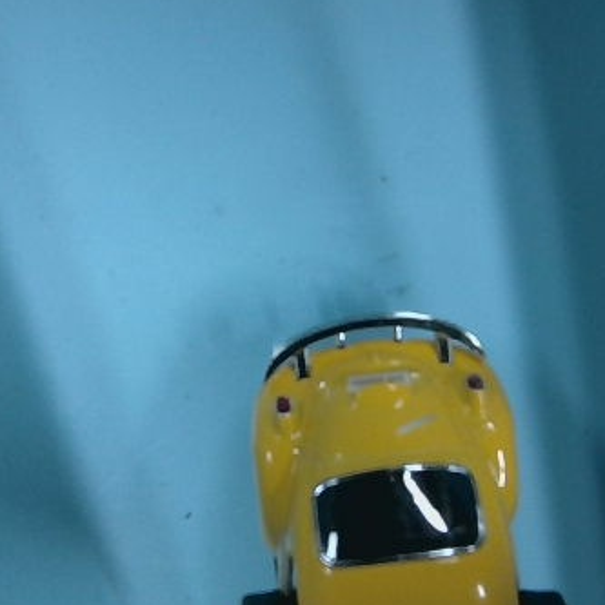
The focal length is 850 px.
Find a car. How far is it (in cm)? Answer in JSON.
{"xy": [389, 573], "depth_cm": 13.4}
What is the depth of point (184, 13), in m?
0.158
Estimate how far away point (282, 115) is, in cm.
16.4
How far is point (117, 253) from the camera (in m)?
0.170
